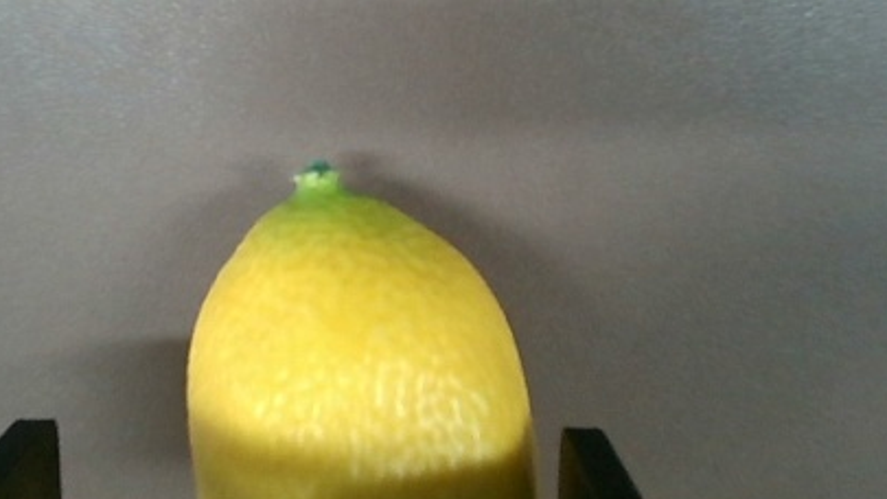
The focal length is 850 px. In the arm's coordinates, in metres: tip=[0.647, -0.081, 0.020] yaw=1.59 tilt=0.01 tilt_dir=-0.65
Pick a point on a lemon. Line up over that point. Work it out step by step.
Lemon: at (360, 412)
Where the gripper would land: (310, 467)
Error right in the picture ≈ 0.011 m
Error up in the picture ≈ 0.026 m
Picture right, in the arm's axes = (cos(yaw), sin(yaw)) = (cos(1.59), sin(1.59)) = (-0.019, 1.000)
Picture up, in the arm's axes = (-sin(yaw), cos(yaw)) = (-1.000, -0.019)
Move = error right × picture right + error up × picture up = 0.011 × (-0.019, 1.000) + 0.026 × (-1.000, -0.019) = (-0.026, 0.011) m
New position = tip + move = (0.647, -0.081) + (-0.026, 0.011) = (0.621, -0.070) m
Distance to move = √((-0.026)² + 0.011²) = 0.028 m
Already lined up (within 0.02 m)? 0.028 ≥ 0.02, so no
